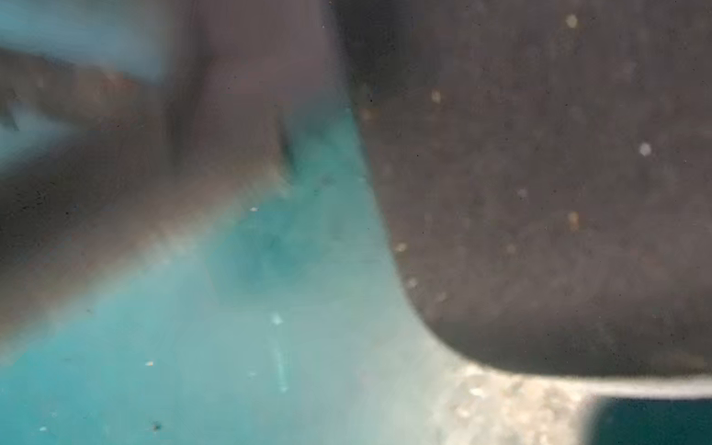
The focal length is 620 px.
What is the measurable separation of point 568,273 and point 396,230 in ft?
0.110

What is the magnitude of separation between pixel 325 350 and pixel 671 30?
0.088 meters

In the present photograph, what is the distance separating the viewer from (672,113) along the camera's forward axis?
3.29 inches

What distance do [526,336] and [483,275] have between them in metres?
0.012

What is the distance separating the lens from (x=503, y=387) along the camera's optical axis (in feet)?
0.359

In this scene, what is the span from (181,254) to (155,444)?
0.043m

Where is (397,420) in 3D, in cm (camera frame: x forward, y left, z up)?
(12.4, -0.9, -3.6)

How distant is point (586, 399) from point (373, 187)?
0.053m

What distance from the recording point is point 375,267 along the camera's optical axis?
124 millimetres

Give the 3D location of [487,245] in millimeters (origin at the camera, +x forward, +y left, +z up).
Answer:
(106, -23, -4)

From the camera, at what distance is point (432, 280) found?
0.113 m

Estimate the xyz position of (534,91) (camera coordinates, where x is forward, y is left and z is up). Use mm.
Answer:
(96, -29, 20)

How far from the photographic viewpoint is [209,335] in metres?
0.151

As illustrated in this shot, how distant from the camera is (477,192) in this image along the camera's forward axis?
4.18 inches

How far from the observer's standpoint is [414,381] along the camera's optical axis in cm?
12.1

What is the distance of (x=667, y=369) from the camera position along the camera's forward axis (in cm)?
9.0

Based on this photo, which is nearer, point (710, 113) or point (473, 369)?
point (710, 113)

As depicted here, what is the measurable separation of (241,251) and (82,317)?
0.053 metres

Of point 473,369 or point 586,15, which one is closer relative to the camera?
point 586,15

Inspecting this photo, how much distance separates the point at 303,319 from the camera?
0.135 meters
